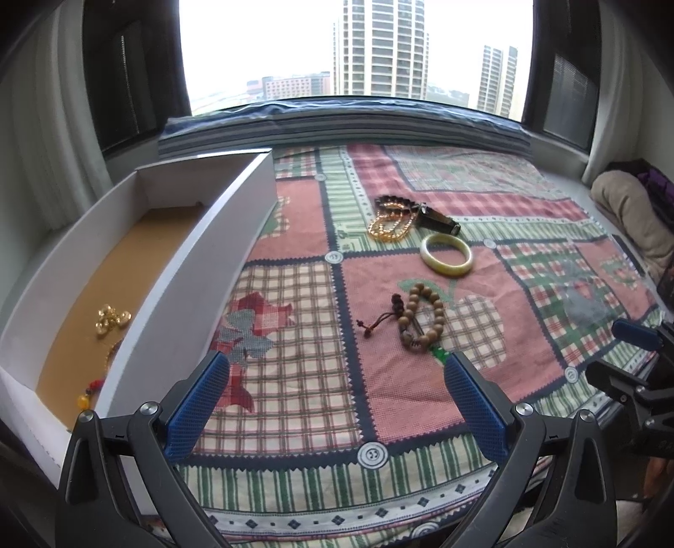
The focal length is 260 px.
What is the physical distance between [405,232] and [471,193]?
234mm

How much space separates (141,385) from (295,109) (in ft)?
2.22

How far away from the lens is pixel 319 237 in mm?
365

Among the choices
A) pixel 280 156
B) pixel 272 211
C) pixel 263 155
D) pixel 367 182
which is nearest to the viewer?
pixel 263 155

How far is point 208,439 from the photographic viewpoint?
17.2cm

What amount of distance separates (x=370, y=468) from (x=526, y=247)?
1.327ft

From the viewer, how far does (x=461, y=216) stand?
0.40 m

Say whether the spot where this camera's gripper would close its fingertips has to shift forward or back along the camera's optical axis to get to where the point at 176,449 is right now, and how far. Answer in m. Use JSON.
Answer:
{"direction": "back", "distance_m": 0.074}

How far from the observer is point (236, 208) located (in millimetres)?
286

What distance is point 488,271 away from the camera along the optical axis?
0.31 metres

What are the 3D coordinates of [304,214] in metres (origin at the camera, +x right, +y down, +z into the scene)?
(-0.048, -0.103, 0.404)

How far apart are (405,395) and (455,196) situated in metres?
0.40

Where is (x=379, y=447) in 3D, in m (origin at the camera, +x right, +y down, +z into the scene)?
(0.035, 0.133, 0.173)

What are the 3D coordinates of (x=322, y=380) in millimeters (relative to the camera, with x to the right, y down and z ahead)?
(-11, 91, 222)

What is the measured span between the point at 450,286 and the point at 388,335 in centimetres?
11.1

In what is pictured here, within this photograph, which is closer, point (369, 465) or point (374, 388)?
point (369, 465)

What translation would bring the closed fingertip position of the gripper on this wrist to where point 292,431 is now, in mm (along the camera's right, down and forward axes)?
(-34, 89, 54)

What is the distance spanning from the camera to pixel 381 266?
0.32m

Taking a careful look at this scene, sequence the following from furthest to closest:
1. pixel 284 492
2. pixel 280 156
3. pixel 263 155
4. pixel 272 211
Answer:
pixel 280 156
pixel 272 211
pixel 263 155
pixel 284 492

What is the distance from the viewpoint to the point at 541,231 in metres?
0.39

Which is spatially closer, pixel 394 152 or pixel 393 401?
pixel 393 401

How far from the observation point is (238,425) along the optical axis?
18.6cm

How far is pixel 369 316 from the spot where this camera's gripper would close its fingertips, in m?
0.14

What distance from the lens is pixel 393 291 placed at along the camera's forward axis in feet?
0.97

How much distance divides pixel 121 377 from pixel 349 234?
12.70 inches

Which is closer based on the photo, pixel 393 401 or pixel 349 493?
pixel 349 493

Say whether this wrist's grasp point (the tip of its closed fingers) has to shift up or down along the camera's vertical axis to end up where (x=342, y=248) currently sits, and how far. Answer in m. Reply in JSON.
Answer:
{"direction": "up", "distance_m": 0.076}
